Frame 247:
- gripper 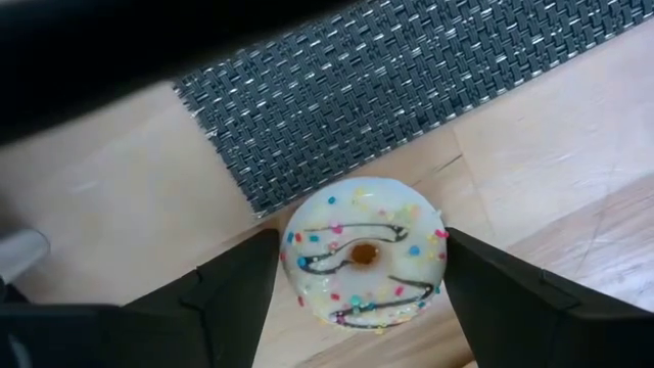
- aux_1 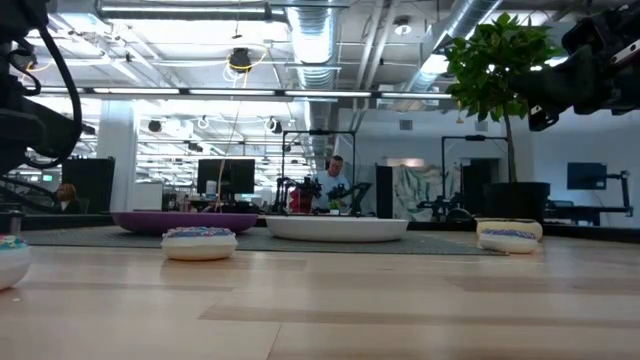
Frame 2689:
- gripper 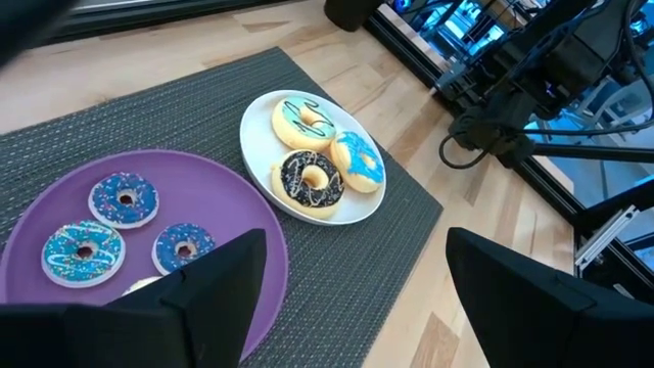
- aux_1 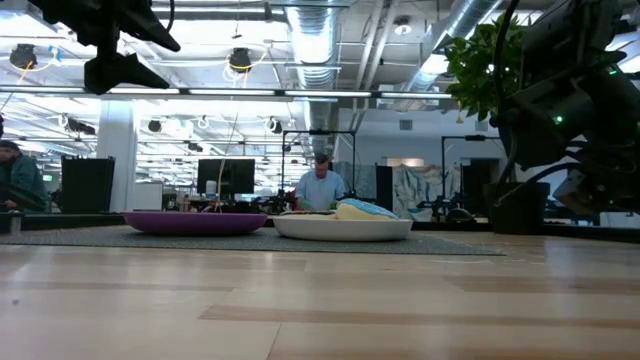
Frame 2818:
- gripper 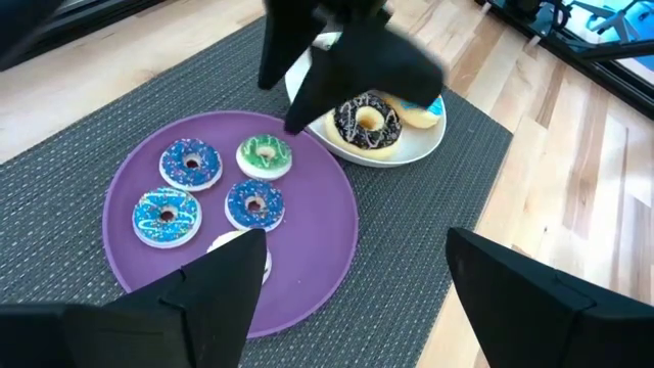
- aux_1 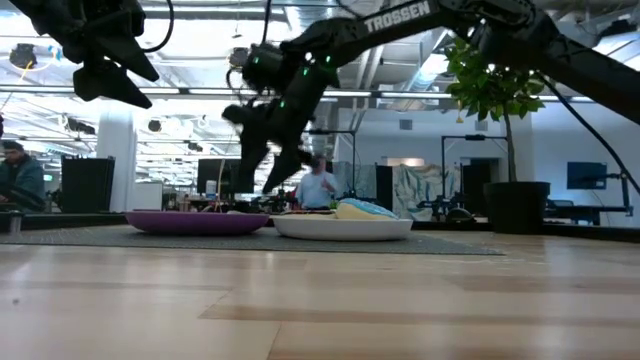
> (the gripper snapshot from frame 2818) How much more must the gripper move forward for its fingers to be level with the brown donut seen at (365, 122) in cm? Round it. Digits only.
25
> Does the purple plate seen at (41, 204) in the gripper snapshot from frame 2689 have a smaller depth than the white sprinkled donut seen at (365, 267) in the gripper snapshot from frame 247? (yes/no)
no
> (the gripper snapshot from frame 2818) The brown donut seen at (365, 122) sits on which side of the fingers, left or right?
right
